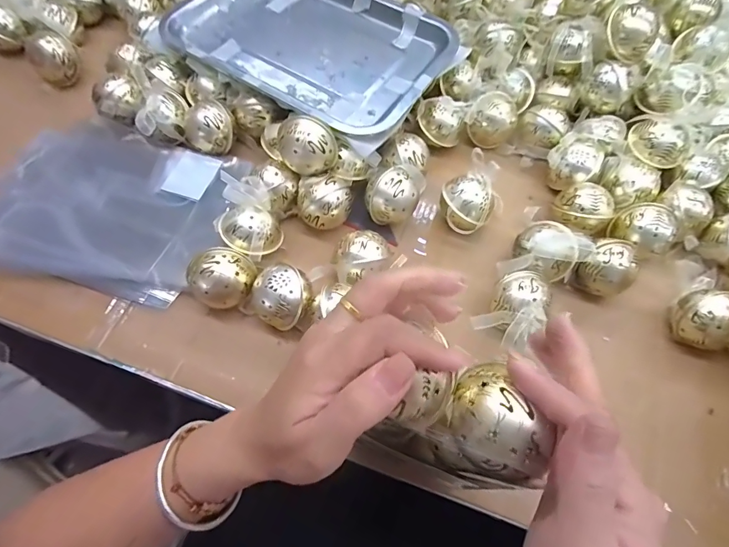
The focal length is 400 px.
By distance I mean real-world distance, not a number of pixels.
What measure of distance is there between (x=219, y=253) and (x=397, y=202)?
172 mm

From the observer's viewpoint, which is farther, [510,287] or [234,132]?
[234,132]

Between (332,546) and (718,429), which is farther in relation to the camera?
(332,546)

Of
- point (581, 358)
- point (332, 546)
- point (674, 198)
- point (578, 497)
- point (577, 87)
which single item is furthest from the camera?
point (332, 546)

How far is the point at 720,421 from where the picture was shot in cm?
35.8

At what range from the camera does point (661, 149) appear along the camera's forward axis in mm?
422

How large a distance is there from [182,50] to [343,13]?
0.201 m

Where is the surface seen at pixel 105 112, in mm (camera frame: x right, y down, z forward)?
(-290, -180, 445)

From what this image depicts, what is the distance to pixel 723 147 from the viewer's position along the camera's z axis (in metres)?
0.450

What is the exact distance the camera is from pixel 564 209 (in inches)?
16.39

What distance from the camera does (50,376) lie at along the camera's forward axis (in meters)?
0.586

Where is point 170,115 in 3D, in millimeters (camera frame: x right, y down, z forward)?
(-213, -174, 437)

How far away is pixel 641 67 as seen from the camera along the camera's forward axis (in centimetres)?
46.3

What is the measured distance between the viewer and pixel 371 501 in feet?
2.044

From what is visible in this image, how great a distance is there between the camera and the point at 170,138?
1.482 feet

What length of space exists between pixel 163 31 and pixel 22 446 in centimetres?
56.6

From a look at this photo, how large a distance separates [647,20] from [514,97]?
143 millimetres

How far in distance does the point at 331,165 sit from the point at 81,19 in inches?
17.47

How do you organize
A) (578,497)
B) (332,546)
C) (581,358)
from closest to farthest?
1. (578,497)
2. (581,358)
3. (332,546)

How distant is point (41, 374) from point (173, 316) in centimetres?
36.6

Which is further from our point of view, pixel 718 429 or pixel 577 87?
pixel 577 87

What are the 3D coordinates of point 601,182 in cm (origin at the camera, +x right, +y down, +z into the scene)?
(25.9, -10.0, 44.0)

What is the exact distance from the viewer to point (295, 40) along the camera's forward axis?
47.6cm
